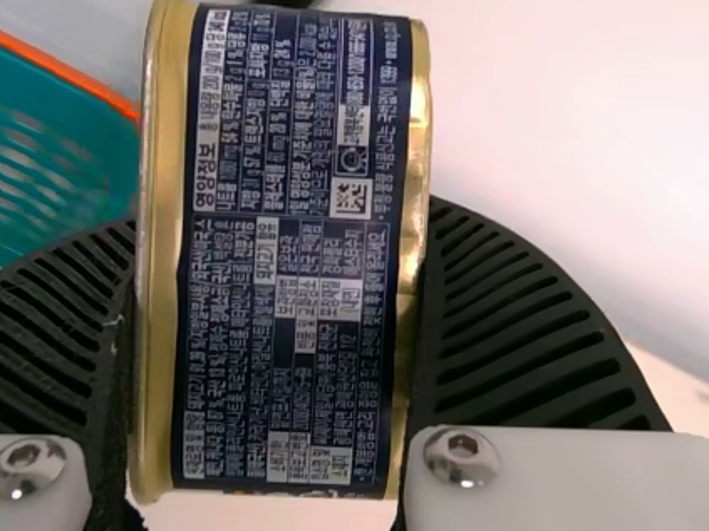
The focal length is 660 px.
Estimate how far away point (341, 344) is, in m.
0.11
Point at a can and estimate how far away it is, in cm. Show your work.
Pixel: (287, 118)
Edge pixels: (271, 493), (290, 11)
Size in pixels = sqrt((290 - 271)^2 + (493 - 11)^2) = 482 px
Physical size: about 7.9 cm
Depth = focal length * physical size / size in pixels = 660 * 7.9 / 482 = 10.8 cm
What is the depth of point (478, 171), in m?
0.57
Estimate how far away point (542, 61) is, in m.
0.48
